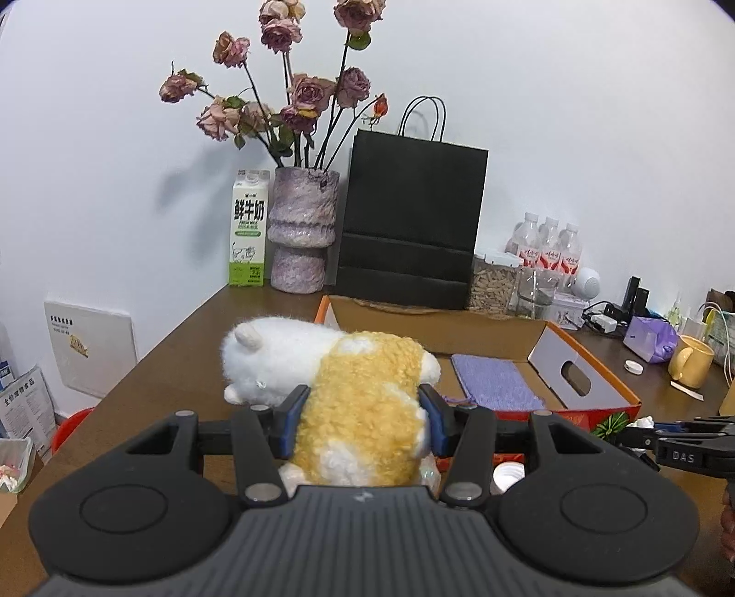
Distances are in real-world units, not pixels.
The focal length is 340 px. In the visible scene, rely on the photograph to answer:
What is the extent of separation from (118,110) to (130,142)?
0.380 ft

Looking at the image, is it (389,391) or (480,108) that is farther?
(480,108)

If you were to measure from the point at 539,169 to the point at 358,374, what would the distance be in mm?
774

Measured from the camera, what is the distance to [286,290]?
67.0 centimetres

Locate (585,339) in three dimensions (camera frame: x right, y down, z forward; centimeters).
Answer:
(46.8, 6.8, 61.7)

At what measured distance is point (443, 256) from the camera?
2.105 ft

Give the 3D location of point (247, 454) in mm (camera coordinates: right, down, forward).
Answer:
(-28, 35, 72)

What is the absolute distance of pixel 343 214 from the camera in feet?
2.236

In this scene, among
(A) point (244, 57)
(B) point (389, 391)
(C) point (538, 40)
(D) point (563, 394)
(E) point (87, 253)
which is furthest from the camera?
(E) point (87, 253)

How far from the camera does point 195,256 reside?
2.473 ft

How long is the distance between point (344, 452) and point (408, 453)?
0.83 inches

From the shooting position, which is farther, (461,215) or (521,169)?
(521,169)

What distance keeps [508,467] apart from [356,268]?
0.472 meters

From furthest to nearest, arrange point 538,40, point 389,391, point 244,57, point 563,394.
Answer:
point 538,40 → point 244,57 → point 563,394 → point 389,391

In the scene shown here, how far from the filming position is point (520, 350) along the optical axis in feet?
1.565

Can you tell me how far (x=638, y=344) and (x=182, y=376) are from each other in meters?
0.821

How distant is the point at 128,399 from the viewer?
0.288 m

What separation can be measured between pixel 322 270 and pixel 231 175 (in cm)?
31.1

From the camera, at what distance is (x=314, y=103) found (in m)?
0.470

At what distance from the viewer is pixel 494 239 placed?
2.441 ft

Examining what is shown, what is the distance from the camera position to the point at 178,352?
395mm

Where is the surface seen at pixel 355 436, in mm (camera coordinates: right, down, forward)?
(-3, 41, 105)

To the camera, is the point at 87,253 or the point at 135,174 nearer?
the point at 135,174
